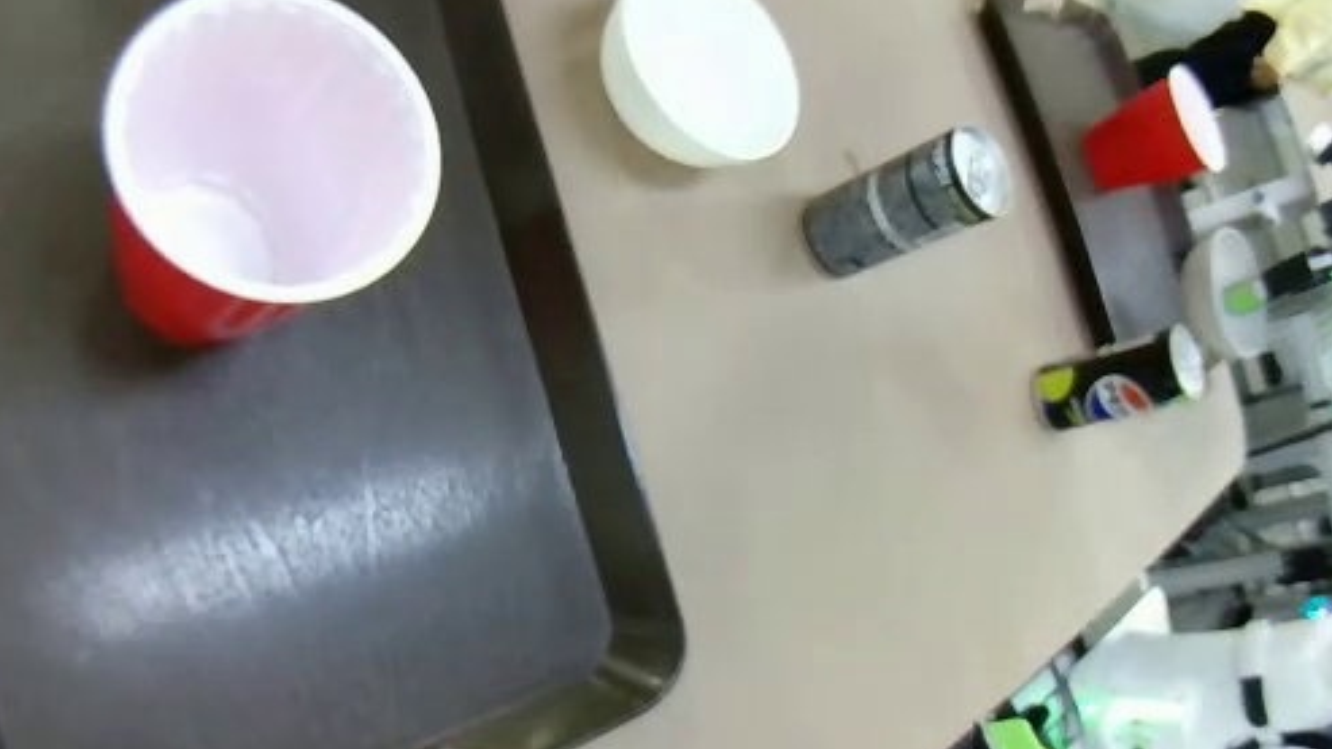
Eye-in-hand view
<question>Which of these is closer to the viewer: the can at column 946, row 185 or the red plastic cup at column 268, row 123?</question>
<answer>The red plastic cup</answer>
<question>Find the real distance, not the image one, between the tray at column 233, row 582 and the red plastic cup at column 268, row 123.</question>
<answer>About 16.5 cm</answer>
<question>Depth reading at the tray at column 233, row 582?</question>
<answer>About 33.6 cm</answer>
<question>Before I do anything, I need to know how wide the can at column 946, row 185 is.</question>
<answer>About 4.7 cm</answer>
